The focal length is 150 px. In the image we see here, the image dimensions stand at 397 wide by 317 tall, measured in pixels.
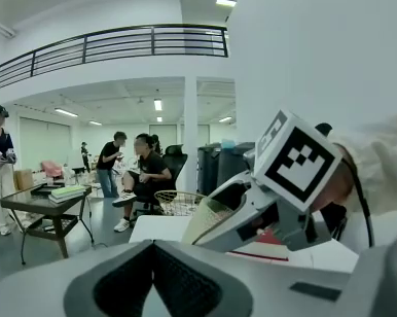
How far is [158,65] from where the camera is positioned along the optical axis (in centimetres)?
263.5

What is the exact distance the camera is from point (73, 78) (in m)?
2.275

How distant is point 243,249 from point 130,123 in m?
6.662

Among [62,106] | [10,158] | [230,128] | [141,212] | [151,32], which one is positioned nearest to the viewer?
[10,158]

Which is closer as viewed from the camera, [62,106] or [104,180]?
[104,180]

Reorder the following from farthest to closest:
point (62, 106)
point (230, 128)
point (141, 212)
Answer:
point (230, 128) > point (62, 106) > point (141, 212)

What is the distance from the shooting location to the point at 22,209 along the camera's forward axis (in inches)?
23.36

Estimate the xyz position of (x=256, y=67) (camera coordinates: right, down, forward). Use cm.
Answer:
(93.9, -135.1, 223.8)

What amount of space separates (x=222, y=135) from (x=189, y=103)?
4.360 m

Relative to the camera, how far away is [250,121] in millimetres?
2556

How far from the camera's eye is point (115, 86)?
2.805 m

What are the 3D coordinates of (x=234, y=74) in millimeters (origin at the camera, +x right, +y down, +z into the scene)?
(748, -1602, 2916)

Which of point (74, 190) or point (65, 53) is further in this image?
point (65, 53)

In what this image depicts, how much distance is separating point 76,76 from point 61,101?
1.532m

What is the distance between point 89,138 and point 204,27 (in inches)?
238.35

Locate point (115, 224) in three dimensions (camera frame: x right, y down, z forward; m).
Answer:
(-1.106, 0.931, 1.835)

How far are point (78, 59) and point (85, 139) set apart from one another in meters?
4.276

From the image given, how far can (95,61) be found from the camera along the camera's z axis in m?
2.447

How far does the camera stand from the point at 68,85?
2.261 m

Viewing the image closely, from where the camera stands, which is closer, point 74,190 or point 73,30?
point 74,190

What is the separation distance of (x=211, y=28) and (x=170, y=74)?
152.8 cm

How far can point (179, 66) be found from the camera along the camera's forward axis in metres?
2.713

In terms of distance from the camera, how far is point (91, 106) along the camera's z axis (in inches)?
155.06
